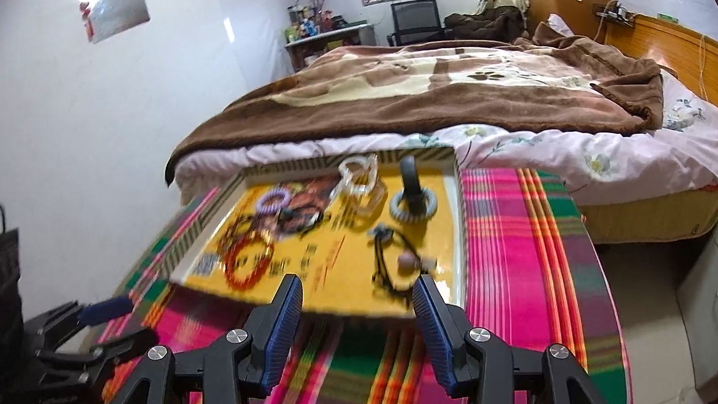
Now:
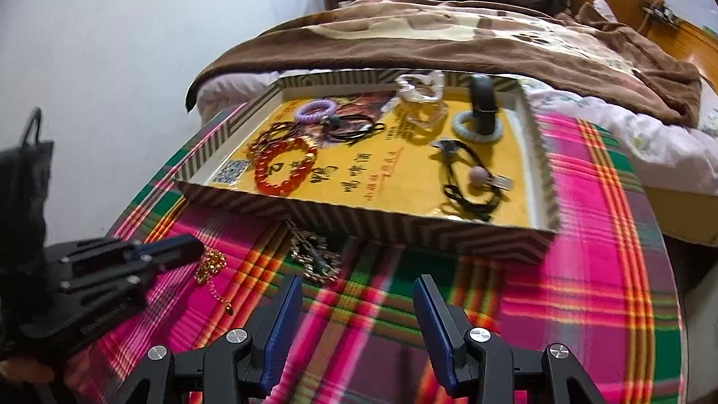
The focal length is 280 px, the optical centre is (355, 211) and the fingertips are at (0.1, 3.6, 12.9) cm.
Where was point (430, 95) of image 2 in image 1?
[367, 183]
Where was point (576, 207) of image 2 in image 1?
[504, 271]
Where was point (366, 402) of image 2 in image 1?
out of view
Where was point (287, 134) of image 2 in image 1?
[250, 227]
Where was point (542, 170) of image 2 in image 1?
[465, 246]
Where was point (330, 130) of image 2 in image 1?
[285, 221]
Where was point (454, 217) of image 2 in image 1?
[382, 303]
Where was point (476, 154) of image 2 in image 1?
[407, 237]
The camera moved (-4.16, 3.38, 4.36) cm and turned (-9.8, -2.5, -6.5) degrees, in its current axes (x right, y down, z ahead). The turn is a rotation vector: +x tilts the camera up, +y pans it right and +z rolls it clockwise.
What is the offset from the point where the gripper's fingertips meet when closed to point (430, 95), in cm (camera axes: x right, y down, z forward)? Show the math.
Match in image 1: (367, 183)
Lens distortion: too large to triangulate
Estimated depth ≈ 25.7 cm
Right of the camera ≈ 7.6 cm
Down from the camera ≈ -11.6 cm
From the fingertips = (right, down, depth) - fingertips = (7.6, -11.6, 25.7) - (0.1, 3.6, 12.9) = (7.5, -15.2, 12.8) cm
Between the fingers? no
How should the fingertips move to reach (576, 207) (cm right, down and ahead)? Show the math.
Match in image 1: (504, 271)
Lens distortion: too large to triangulate
Estimated depth ≈ 17.2 cm
Right of the camera ≈ 17.7 cm
Down from the camera ≈ -0.3 cm
From the fingertips = (right, down, depth) - fingertips = (17.7, -0.3, 17.2) - (0.1, 3.6, 12.9) = (17.6, -3.9, 4.3) cm
Between the fingers? no
